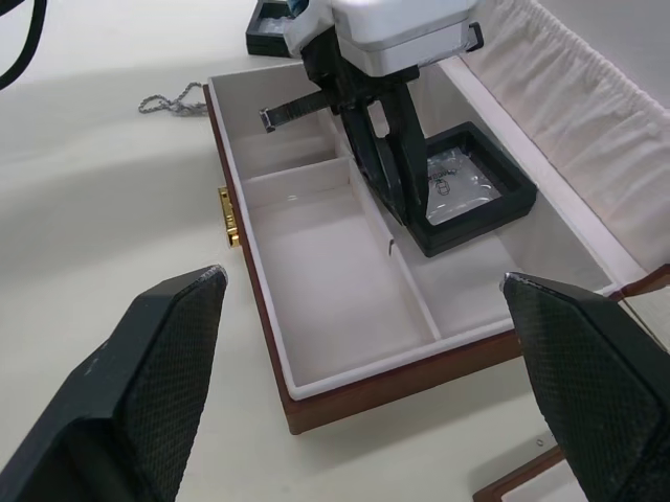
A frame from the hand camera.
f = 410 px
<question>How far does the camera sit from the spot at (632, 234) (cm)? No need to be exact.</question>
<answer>20 cm</answer>
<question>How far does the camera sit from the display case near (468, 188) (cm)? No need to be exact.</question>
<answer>25 cm</answer>
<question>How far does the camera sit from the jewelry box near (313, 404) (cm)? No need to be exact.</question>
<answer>17 cm</answer>
